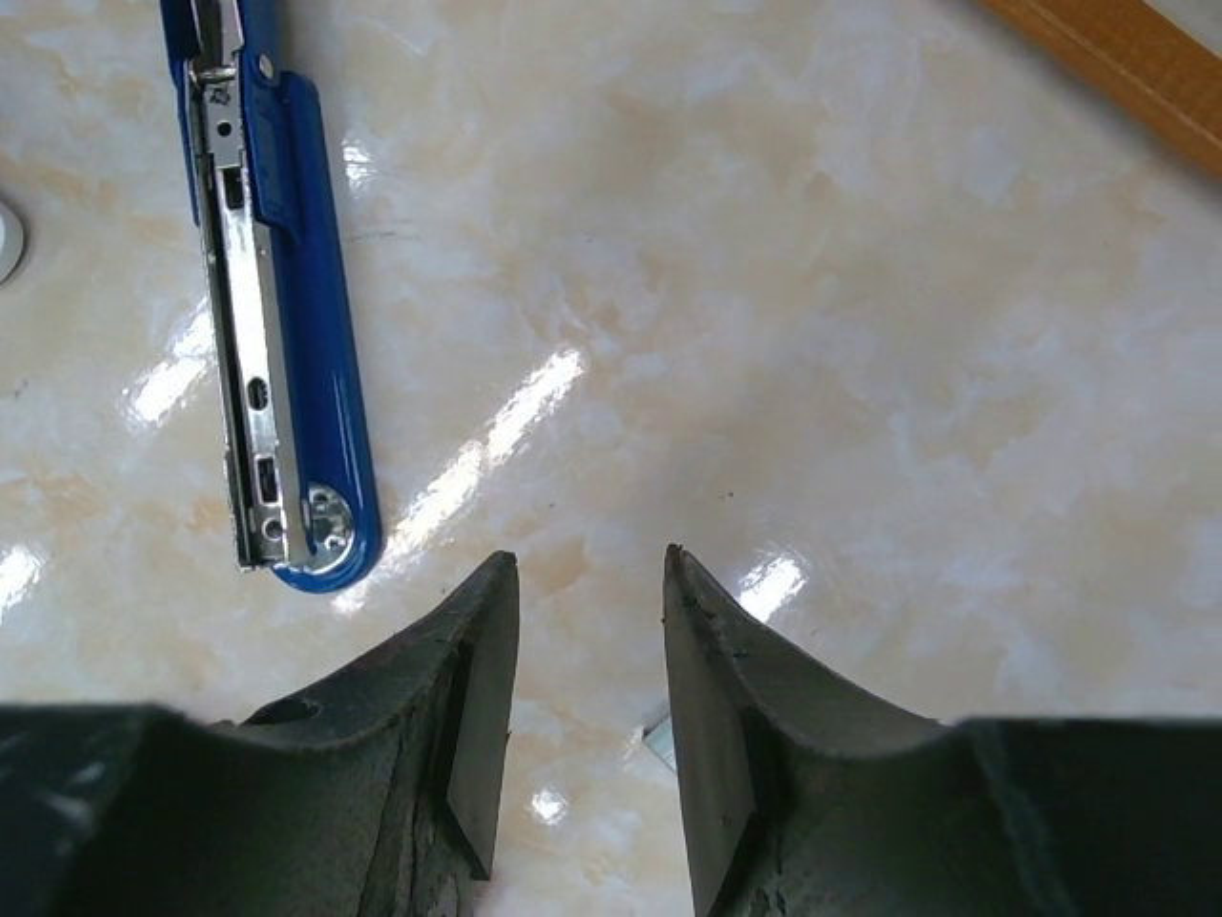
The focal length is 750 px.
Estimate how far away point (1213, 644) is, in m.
0.213
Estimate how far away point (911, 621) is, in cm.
22.0
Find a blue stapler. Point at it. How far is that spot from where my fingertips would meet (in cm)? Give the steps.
Where the fingertips would meet: pixel (592, 566), depth ~ 14.9 cm
Blue stapler: pixel (298, 467), depth ~ 20.9 cm
Ahead = object depth - fingertip depth = 20.9 - 14.9 = 6.0 cm
Right of the fingertips ~ -8.4 cm
Down from the fingertips ~ -2.0 cm
Distance = sqrt(ahead**2 + right**2 + down**2) = sqrt(6.0**2 + (-8.4)**2 + (-2.0)**2) = 10.5 cm
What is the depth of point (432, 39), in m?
0.217
